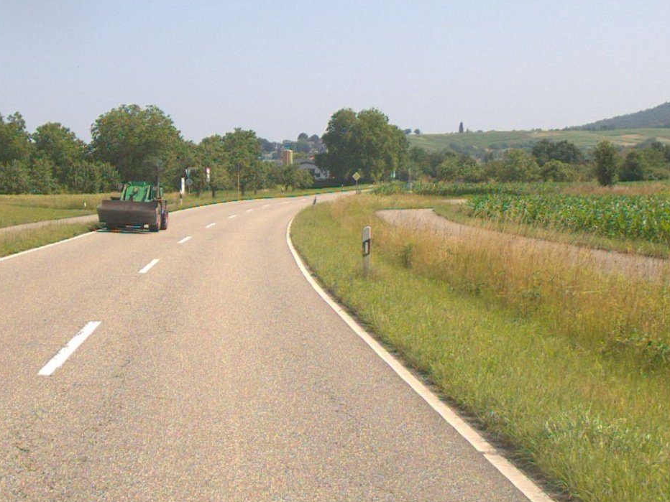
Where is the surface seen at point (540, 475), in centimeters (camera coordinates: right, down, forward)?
(115, 121, 674)

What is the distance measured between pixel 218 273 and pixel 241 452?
586 inches

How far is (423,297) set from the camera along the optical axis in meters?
15.7

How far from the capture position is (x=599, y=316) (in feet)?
39.0

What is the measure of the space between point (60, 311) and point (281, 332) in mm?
3142

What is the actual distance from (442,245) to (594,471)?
1487 cm

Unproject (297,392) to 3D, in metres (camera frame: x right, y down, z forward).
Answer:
(-0.30, 1.07, 9.31)

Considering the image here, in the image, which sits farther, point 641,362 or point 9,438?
point 641,362

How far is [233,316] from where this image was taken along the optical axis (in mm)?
14962

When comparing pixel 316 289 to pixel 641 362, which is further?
pixel 316 289

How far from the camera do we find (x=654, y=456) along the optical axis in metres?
6.42

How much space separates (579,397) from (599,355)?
3010 mm

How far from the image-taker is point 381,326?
13.3 m

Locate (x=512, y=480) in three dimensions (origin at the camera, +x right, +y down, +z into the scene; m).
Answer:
(0.98, 1.22, 6.67)

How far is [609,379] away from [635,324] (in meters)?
2.51

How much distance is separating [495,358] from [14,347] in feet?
15.1

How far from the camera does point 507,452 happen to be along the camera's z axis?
738cm

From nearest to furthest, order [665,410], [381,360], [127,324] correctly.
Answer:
[665,410] → [381,360] → [127,324]

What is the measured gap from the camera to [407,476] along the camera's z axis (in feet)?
21.8

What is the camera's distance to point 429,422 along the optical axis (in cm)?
827

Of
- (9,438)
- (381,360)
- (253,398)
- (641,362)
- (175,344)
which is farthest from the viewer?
(175,344)

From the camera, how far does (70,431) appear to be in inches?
294

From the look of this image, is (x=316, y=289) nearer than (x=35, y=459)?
No
